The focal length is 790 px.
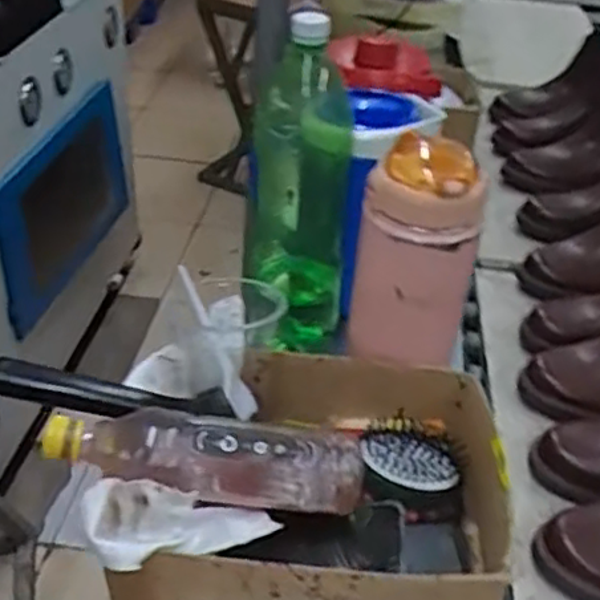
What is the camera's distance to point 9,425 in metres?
1.46

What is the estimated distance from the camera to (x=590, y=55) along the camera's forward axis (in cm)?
131.4

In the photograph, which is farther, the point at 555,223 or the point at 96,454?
the point at 555,223

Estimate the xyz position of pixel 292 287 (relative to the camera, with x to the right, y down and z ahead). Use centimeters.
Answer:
(-0.7, -1.3, 80.3)

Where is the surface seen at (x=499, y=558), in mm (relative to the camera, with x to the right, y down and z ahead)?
(130, 167, 507)

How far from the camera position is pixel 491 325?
0.92 meters

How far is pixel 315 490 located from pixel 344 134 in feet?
1.05

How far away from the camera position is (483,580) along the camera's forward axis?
19.47 inches

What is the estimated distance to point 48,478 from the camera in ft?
4.97

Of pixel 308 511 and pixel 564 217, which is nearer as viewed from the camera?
pixel 308 511

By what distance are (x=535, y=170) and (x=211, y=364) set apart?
70.5cm

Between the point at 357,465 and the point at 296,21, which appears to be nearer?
the point at 357,465

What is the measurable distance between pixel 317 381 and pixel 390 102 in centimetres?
29.6

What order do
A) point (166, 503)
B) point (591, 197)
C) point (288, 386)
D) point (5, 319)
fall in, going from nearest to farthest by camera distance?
1. point (166, 503)
2. point (288, 386)
3. point (591, 197)
4. point (5, 319)

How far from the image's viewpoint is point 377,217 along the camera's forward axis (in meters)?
0.59

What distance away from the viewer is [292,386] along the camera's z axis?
2.162 ft

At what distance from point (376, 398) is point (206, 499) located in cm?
18.0

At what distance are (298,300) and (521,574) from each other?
33.6 cm

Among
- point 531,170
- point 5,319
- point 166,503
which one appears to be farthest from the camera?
point 5,319

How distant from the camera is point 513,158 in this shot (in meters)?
1.17

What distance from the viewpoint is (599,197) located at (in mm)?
1033

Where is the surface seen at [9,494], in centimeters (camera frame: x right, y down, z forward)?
(-54.2, 36.4, 147.7)

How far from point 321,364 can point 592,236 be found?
1.549 ft
